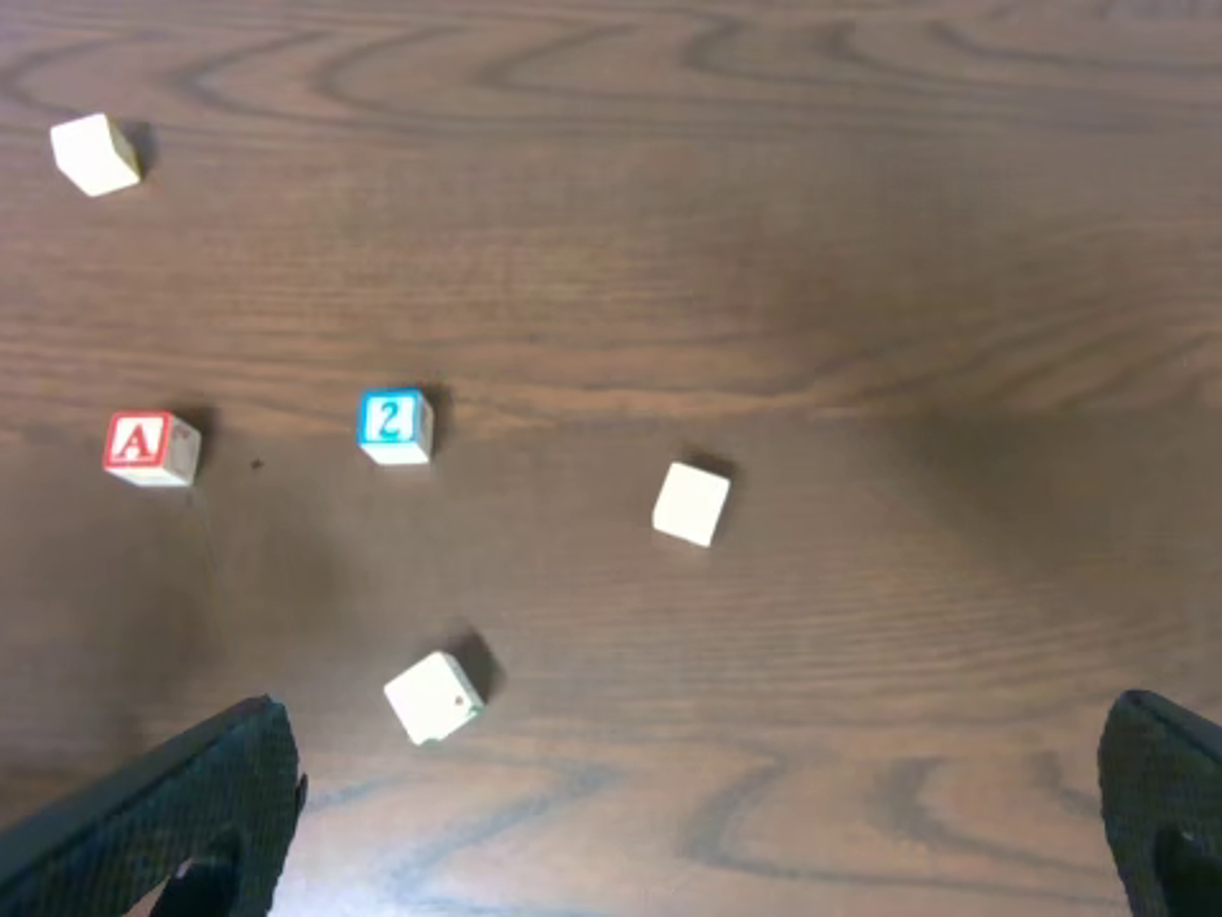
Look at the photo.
Counting pixel columns from the left edge, does the red-faced cube at (151, 444) sit in a lower-numbered column than the blue-bordered block at (395, 411)? -> yes
To tow the blue-bordered block at (395, 411) further from the centre of the photo, which side of it should the rope be tied to, left or right? -> left
